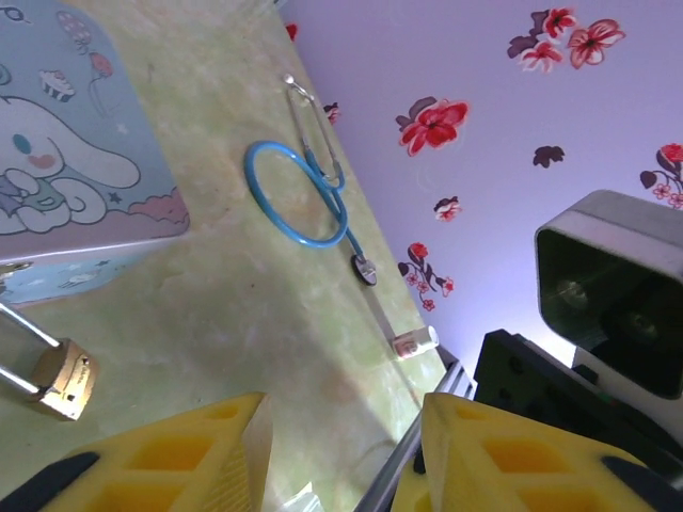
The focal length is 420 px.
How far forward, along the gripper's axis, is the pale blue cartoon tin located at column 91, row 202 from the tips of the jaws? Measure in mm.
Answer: 89
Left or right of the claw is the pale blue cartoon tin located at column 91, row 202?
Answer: left
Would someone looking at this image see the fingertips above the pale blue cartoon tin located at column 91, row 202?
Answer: nope
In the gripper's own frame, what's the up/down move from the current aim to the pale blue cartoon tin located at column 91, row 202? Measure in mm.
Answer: up by 8
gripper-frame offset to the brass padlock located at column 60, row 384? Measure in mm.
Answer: left by 125; down by 65; forward by 60
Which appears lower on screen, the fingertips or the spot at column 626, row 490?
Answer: the spot at column 626, row 490
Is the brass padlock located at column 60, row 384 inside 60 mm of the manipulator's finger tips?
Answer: nope
